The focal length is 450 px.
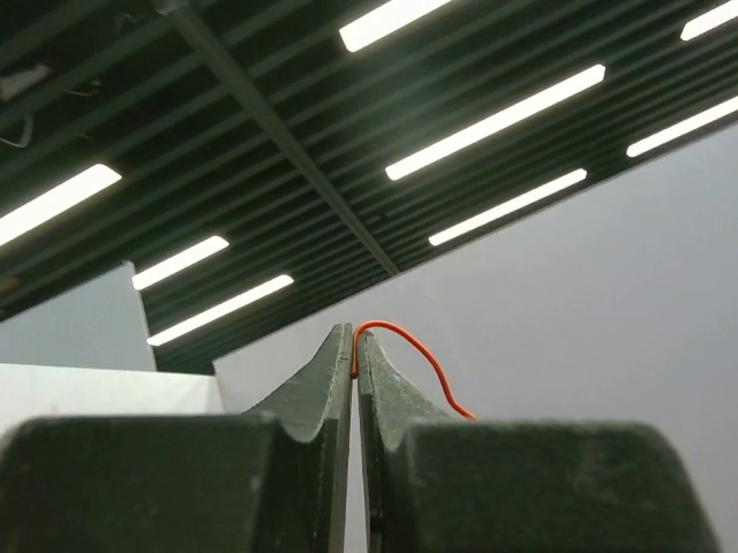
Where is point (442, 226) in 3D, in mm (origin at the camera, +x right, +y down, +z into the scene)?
(566, -374, 3117)

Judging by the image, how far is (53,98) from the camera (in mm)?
1386

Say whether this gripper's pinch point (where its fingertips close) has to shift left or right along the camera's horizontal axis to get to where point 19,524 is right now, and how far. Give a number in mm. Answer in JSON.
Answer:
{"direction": "left", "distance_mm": 21}

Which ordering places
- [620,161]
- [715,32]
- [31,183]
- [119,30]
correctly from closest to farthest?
[119,30]
[31,183]
[715,32]
[620,161]

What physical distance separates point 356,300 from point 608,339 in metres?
0.355

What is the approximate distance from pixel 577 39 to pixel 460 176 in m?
0.889

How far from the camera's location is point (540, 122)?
2490 mm

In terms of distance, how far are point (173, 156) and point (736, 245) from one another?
5.806 feet

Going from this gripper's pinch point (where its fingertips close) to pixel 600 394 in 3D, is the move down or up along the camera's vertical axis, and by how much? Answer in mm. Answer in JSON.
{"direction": "down", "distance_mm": 127}

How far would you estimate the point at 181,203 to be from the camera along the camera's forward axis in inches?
79.89

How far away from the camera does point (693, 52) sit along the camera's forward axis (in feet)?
7.958

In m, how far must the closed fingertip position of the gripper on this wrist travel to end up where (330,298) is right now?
3.162

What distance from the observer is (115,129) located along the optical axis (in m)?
1.651

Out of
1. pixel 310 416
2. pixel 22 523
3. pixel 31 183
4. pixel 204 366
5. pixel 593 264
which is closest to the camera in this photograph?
pixel 22 523

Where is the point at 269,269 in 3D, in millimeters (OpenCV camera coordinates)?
(-562, -73, 2810)

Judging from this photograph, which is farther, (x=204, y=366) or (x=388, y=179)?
(x=204, y=366)

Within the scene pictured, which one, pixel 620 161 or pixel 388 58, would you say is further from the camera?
pixel 620 161

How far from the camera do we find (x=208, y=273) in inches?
102.55

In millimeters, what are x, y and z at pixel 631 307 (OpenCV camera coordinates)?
(357, 35, 590)

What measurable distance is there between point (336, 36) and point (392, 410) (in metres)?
1.870

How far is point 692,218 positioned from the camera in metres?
0.601

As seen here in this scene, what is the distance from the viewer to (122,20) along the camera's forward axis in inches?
52.20

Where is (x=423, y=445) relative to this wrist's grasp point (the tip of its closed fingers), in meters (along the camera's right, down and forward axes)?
(0.006, -0.006, -0.116)

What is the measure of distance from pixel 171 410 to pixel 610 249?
2.141 ft

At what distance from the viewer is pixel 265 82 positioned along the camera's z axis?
1.749 m

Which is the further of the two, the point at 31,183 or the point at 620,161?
the point at 620,161

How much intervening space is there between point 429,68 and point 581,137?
4.483 ft
